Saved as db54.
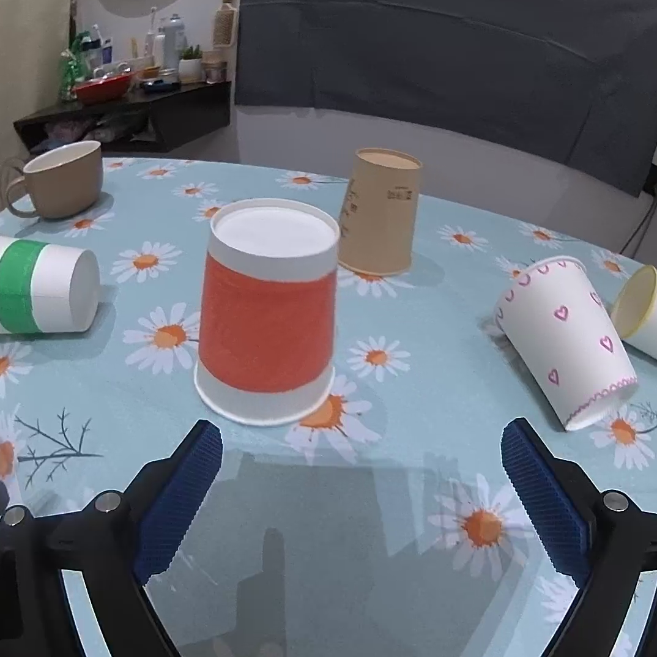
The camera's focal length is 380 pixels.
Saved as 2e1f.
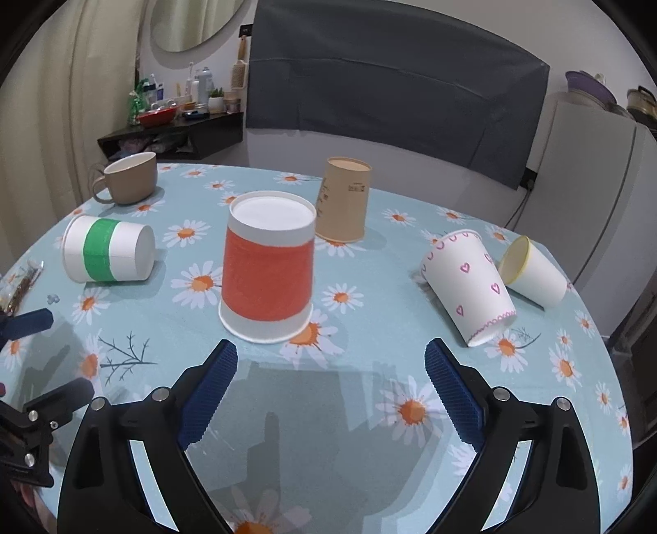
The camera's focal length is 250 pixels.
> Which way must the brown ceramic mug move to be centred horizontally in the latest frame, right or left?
Right.
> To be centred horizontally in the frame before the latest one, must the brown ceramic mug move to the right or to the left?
Right.
